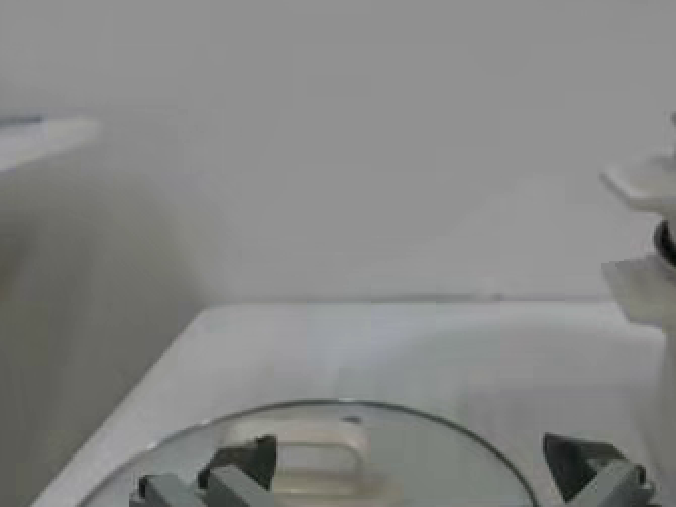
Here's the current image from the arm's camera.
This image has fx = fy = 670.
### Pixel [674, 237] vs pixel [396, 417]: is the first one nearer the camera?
yes

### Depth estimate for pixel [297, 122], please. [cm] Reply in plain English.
The camera is 67 cm from pixel [297, 122].

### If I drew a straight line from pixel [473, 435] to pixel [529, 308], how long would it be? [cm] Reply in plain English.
It's about 25 cm.

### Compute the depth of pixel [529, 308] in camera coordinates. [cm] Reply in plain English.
Somewhere near 67 cm.

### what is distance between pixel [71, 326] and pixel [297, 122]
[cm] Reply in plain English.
Around 35 cm, point to point.

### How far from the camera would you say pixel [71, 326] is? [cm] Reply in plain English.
About 77 cm.

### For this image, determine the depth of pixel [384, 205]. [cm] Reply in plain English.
It's about 68 cm away.

